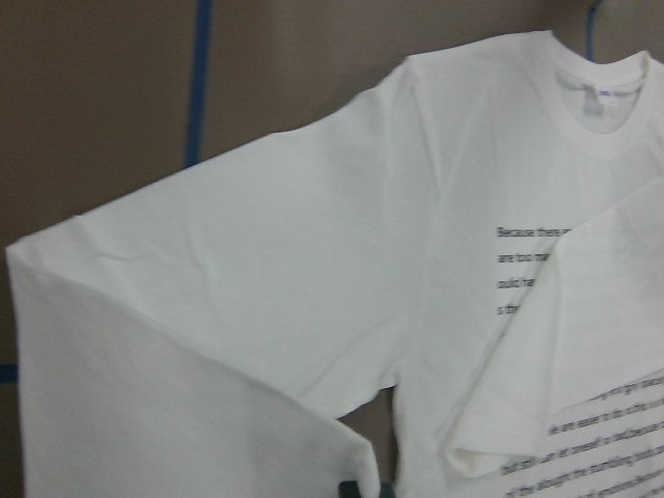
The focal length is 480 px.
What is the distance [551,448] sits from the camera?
364mm

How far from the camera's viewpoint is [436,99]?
14.12 inches

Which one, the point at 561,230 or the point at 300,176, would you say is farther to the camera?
the point at 561,230

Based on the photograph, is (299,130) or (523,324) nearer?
(299,130)

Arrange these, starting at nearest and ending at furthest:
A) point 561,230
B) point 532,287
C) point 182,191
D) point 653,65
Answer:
1. point 182,191
2. point 532,287
3. point 561,230
4. point 653,65

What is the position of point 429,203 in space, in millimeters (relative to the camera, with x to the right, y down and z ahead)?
(69, -34, 346)

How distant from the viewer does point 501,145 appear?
38.4 centimetres

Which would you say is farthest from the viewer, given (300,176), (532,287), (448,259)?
(532,287)

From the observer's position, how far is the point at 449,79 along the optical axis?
0.367 meters

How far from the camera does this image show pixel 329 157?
0.320 metres

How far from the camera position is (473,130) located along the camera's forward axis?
373mm

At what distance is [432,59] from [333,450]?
0.922 ft

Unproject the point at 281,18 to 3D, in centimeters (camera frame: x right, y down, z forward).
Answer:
(-3.4, -15.8, 32.5)

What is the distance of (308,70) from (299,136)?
5.0 cm

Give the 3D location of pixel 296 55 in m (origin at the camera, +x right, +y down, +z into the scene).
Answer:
(-0.025, -0.133, 0.326)

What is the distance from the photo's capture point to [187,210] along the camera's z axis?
28.8 centimetres

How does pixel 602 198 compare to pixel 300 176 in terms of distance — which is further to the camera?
pixel 602 198

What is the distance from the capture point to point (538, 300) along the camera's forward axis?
372 mm

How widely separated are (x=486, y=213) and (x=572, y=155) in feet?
0.380

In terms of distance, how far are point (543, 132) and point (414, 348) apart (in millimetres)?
221

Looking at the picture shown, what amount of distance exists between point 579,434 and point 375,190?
253 mm

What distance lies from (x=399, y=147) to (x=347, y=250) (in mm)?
85

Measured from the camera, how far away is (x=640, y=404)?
0.409 meters
